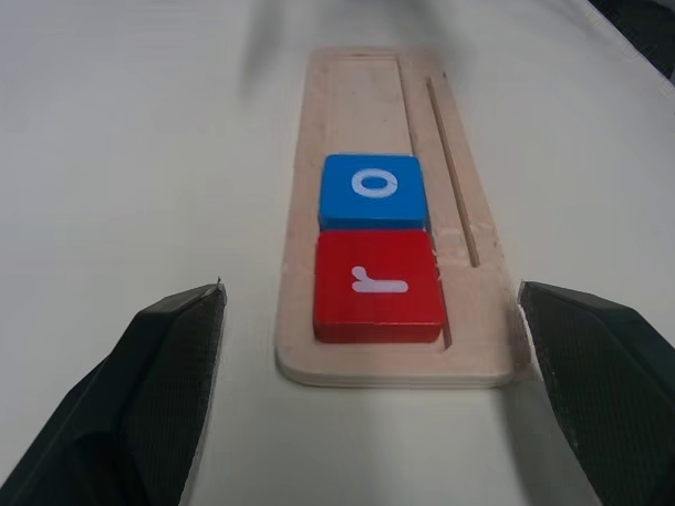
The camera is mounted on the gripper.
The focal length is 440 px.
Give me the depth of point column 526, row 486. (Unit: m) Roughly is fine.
About 0.09 meters
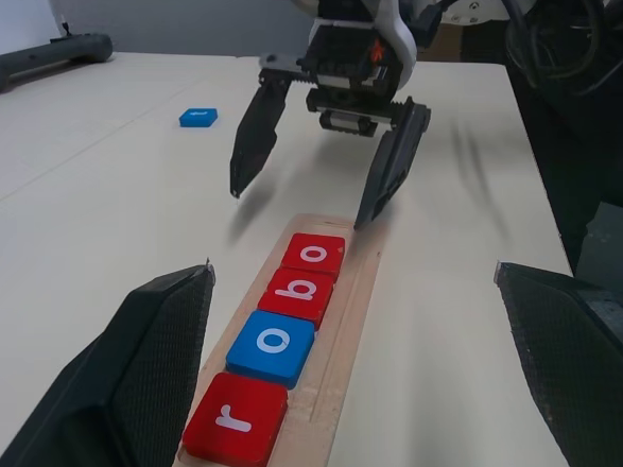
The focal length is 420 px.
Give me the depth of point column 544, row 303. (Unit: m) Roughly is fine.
About 0.08 meters
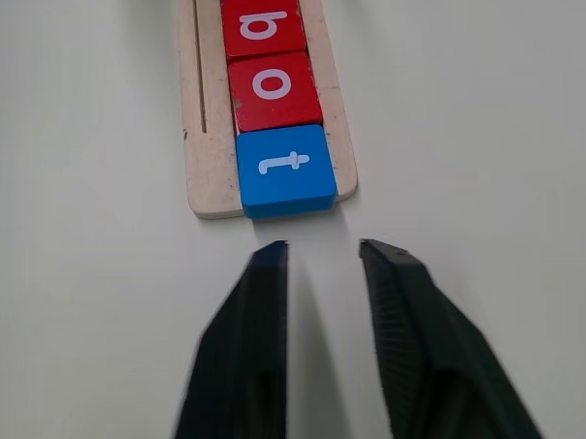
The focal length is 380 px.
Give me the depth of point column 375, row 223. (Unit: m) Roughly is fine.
About 0.13 meters
